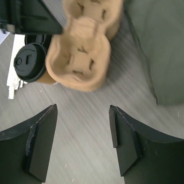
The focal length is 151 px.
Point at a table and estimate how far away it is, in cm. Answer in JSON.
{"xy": [85, 126], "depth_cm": 34.7}
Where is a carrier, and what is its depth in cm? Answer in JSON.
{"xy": [79, 63], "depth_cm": 29.8}
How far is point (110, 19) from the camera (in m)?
0.263
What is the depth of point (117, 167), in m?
0.303
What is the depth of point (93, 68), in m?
0.285
